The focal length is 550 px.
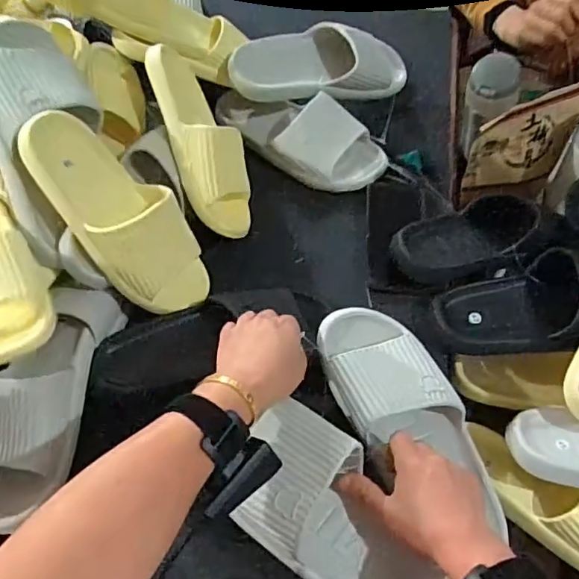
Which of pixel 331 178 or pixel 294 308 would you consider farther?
pixel 331 178

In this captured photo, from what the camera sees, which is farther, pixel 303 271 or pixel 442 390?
pixel 303 271

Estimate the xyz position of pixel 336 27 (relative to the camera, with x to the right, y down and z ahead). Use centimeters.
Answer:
(6.4, -36.2, 75.4)

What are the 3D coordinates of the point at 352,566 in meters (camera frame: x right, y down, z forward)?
(0.056, 0.244, 0.482)

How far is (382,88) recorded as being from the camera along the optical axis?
2.644ft

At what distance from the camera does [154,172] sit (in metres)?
0.65

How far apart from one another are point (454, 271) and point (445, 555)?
329mm

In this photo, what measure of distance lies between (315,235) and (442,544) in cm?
40.0

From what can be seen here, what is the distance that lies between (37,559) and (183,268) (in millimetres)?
395

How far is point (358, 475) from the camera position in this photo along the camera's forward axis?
501 millimetres

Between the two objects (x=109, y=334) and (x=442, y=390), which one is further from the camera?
(x=109, y=334)

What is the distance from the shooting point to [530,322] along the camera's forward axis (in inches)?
24.57

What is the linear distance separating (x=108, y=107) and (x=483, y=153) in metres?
0.47

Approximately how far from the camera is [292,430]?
488 mm

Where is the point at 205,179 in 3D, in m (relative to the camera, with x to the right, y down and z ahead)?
(-0.101, -0.132, 0.658)

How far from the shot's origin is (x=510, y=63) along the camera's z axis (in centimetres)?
71.0

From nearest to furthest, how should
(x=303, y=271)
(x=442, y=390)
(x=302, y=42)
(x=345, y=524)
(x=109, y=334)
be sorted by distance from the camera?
(x=345, y=524) → (x=442, y=390) → (x=109, y=334) → (x=303, y=271) → (x=302, y=42)

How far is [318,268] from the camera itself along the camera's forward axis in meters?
0.69

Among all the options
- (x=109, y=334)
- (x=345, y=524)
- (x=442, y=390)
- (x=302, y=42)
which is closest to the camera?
(x=345, y=524)

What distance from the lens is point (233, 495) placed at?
16.36 inches

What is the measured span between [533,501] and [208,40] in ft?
2.40

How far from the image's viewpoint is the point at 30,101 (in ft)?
1.91

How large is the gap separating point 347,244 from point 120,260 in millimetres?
278
